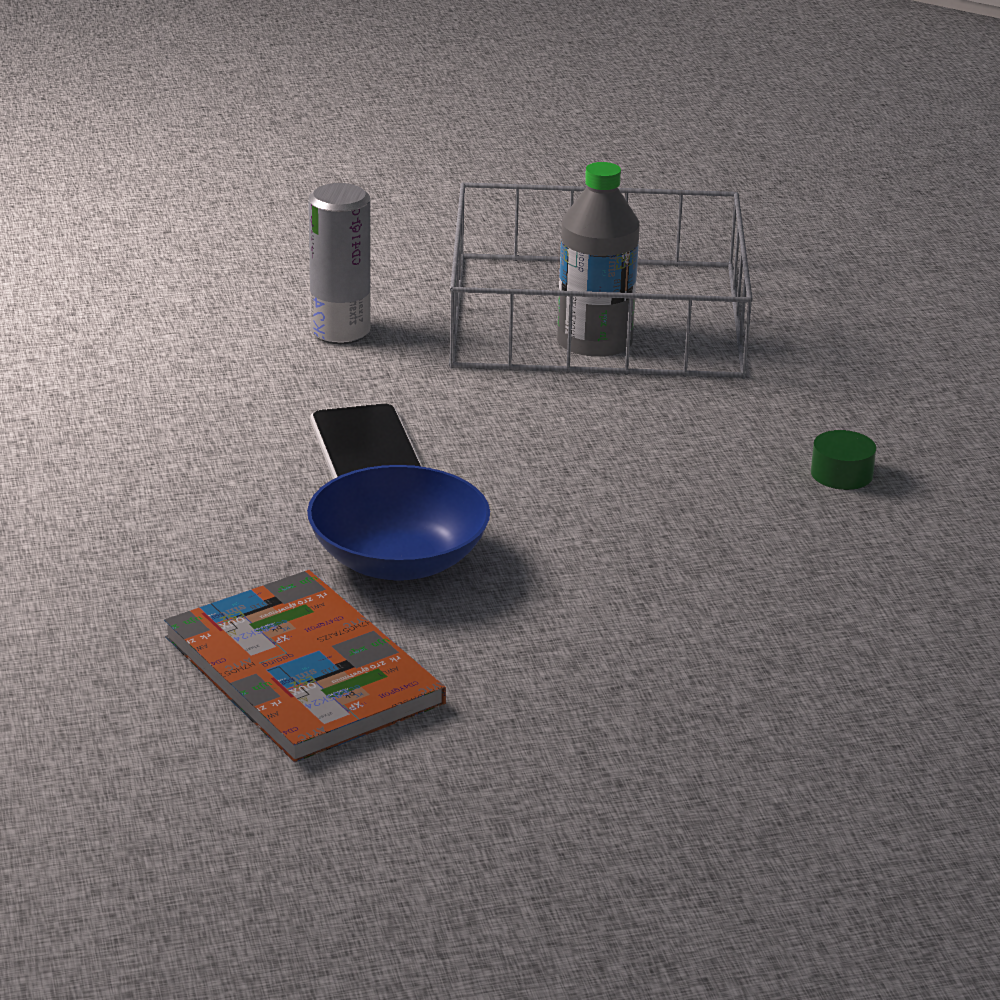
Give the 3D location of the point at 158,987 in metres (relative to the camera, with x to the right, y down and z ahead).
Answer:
(-0.203, 0.289, 1.482)

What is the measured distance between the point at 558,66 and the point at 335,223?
2.381ft

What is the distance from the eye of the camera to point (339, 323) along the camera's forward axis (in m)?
2.18

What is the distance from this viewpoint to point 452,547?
1897 millimetres

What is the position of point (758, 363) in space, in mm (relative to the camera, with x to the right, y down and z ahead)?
(226, -119, 2183)

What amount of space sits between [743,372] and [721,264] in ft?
0.72

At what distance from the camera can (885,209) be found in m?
2.47

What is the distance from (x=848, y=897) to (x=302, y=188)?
114.7 cm

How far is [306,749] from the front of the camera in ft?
5.50

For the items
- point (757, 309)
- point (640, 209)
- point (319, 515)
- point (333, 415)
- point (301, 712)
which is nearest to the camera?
point (301, 712)

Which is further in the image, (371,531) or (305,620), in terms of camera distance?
(371,531)

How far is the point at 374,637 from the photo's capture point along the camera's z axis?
1.78m

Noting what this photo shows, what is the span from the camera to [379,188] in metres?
2.48

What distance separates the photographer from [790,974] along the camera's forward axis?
1506 mm

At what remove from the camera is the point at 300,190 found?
247.5 cm

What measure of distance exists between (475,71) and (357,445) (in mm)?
857

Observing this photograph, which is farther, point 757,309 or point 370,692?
point 757,309
